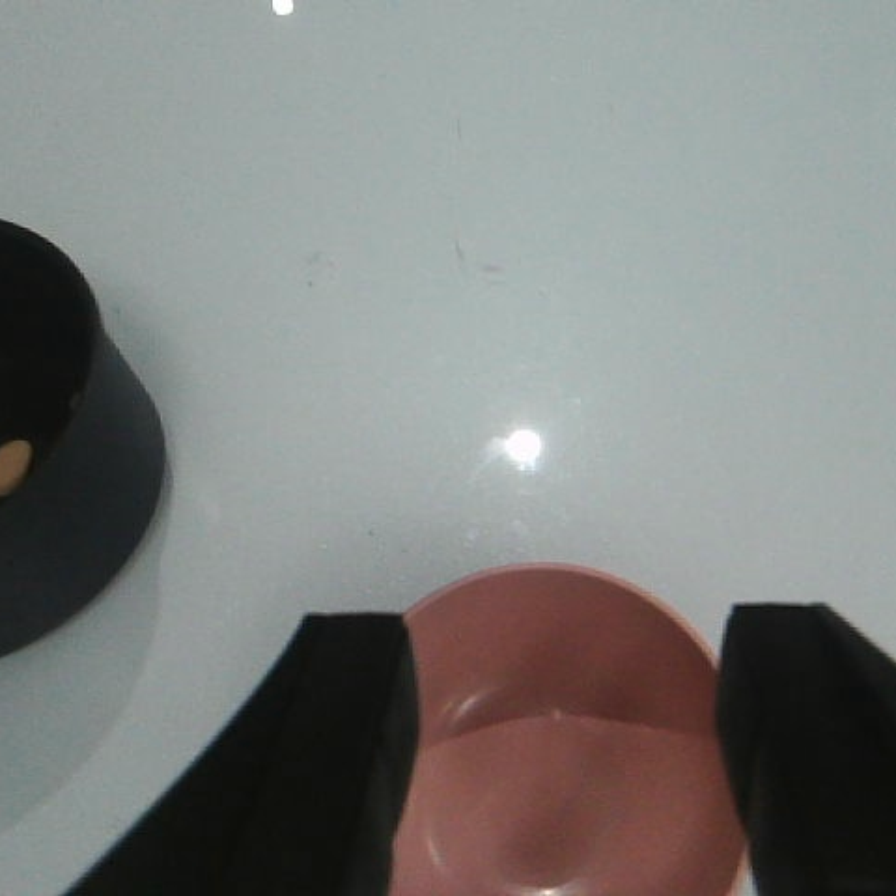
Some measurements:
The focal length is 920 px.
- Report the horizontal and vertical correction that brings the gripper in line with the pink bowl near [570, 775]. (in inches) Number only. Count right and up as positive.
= [0.2, -6.1]
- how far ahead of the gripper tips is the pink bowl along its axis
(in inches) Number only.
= 6.3
